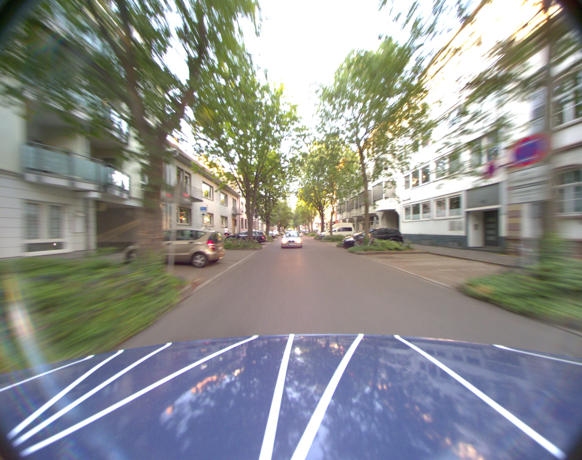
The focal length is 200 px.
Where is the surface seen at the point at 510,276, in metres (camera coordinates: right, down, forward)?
(4.46, 0.90, 4.17)

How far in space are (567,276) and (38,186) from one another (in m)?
14.2

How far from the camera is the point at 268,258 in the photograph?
1187 cm

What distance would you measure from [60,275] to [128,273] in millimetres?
1929

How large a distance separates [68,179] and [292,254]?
11.0 meters

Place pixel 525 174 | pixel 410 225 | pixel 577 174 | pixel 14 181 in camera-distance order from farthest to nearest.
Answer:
pixel 410 225 > pixel 577 174 > pixel 14 181 > pixel 525 174

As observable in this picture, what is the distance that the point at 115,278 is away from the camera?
4094 mm

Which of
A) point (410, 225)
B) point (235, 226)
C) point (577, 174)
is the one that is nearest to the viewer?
point (577, 174)

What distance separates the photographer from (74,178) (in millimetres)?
8006

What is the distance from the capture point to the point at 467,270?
8167 mm

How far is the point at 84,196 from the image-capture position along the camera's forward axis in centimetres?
854

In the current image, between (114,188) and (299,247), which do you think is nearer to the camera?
(114,188)

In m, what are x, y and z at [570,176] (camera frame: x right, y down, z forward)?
(11.39, -2.28, 8.37)

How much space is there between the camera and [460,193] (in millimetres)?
12951

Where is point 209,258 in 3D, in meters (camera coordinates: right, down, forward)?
(-3.27, 1.04, 8.13)

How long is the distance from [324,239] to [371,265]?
52.7ft

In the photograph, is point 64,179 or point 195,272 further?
point 64,179

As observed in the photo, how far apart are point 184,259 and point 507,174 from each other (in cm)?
973

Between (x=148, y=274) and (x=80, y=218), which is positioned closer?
(x=148, y=274)

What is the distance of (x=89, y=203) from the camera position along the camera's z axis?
925 centimetres

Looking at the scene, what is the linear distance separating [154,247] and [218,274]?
3710mm

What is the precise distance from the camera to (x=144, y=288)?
383cm

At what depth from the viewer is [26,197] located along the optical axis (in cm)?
708
